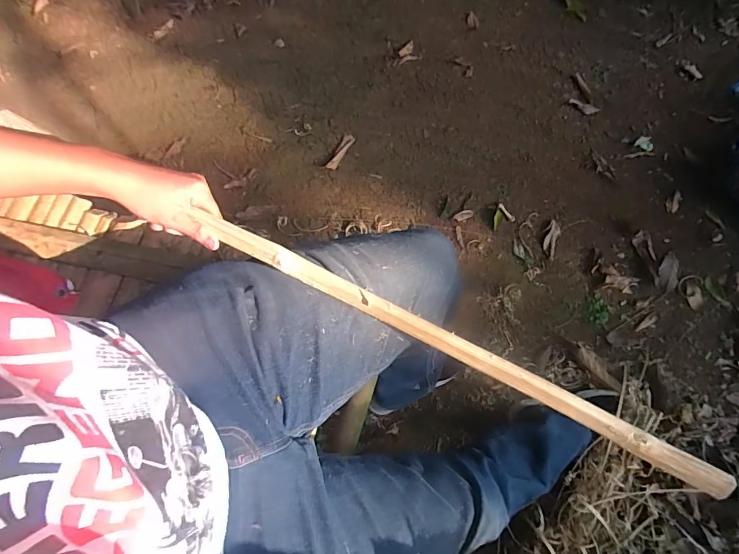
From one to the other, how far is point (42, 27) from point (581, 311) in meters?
1.77

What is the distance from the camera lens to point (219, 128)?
4.098 ft

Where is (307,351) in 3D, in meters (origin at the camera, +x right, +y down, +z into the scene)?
(-0.063, 0.081, 0.461)

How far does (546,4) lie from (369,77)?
2.055 ft

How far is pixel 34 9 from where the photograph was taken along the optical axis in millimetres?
1405

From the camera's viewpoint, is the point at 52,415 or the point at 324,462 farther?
the point at 324,462

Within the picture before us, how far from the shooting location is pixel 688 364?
0.94 meters

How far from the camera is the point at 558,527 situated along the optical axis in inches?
31.18

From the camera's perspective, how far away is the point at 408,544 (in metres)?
0.47

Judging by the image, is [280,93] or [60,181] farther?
[280,93]

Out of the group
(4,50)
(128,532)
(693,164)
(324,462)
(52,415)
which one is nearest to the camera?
(52,415)

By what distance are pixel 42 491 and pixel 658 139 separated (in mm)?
1427

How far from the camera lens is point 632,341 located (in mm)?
967

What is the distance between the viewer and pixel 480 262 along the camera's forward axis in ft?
3.52

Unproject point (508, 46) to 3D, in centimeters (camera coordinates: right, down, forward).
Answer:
(43.0, -70.7, 124.0)

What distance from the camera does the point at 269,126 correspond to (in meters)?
1.22

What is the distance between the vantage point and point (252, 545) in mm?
405

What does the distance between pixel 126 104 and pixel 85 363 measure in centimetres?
123.6

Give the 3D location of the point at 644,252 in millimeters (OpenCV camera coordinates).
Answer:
(734, -65, 1033)

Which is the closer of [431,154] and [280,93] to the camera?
[431,154]

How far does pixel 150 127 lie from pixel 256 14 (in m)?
0.50

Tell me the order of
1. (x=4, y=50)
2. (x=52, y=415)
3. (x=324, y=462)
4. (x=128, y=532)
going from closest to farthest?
(x=52, y=415) → (x=128, y=532) → (x=324, y=462) → (x=4, y=50)

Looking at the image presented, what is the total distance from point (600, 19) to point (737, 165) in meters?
0.62
